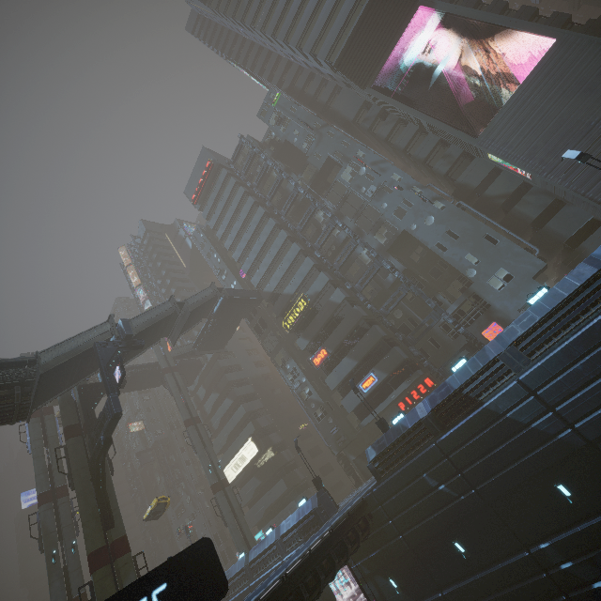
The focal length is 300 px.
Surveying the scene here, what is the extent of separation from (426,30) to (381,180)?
20.9 m

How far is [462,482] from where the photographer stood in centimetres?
1691

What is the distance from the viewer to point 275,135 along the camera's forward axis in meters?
45.6

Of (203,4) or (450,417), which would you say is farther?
(203,4)

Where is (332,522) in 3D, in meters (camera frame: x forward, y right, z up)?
(18.22, 1.96, -13.46)

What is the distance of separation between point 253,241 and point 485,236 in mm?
29167

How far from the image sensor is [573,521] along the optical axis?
14.1 metres

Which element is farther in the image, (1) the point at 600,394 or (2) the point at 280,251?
(2) the point at 280,251

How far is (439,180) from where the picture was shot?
37594 mm

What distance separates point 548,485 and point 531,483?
0.67 metres

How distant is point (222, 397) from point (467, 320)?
40396 millimetres

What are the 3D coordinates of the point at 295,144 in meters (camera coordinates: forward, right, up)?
(43.00, -0.74, 22.37)

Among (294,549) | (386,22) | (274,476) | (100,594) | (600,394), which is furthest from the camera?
(274,476)

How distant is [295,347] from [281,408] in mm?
15169

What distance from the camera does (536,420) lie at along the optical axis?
15086mm

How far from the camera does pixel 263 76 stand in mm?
50156

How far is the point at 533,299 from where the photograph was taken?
16.8m

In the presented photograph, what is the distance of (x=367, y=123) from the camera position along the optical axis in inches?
1471

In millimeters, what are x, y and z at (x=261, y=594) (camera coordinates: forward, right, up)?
(12805, -1661, -12545)

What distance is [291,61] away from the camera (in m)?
46.7

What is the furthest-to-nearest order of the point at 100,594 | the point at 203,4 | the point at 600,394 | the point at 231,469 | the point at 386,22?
the point at 203,4
the point at 231,469
the point at 386,22
the point at 100,594
the point at 600,394

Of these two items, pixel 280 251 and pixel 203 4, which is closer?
pixel 280 251

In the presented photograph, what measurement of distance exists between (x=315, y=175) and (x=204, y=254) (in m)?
25.2
